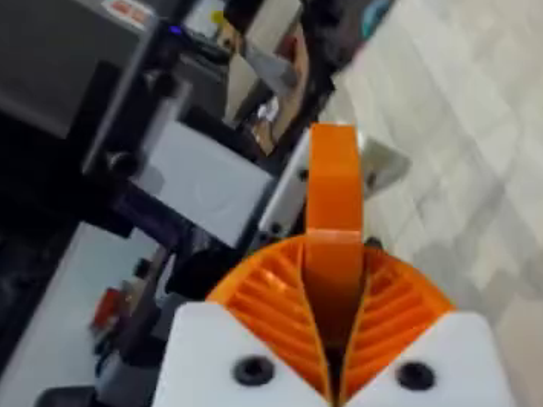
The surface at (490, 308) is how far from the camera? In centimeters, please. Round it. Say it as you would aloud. Forty-two centimetres.
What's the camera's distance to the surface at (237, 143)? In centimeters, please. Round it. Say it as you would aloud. Forty-four centimetres.
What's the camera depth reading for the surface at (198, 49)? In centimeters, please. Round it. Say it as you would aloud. Three hundred twenty-two centimetres.
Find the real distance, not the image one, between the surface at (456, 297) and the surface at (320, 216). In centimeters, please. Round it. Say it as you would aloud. Thirty-two centimetres.
